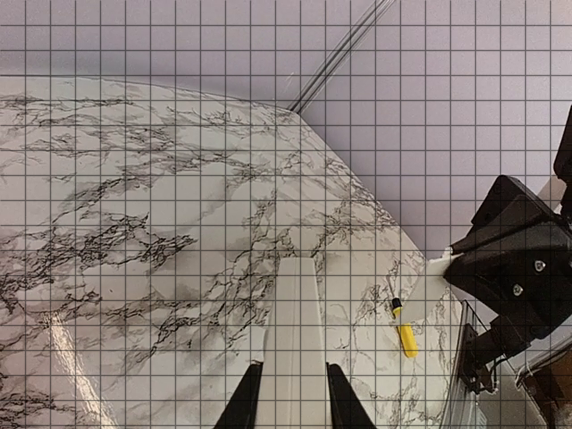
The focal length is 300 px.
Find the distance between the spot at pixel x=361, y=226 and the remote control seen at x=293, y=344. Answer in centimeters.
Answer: 50.5 cm.
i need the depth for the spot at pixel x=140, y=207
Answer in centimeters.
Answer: 28.3 cm.
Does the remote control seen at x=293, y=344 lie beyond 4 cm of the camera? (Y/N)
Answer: Y.
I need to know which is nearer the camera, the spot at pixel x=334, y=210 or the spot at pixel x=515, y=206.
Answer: The spot at pixel x=515, y=206.
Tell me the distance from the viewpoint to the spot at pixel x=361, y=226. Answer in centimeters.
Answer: 57.9 cm.
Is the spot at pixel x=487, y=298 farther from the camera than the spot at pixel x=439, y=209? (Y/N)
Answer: N.
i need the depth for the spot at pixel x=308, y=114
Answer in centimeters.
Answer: 86.6 cm.
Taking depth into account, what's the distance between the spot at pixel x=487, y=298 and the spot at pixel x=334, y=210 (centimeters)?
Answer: 41.6 cm.
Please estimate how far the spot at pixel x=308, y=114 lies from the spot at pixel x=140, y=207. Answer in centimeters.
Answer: 68.9 cm.
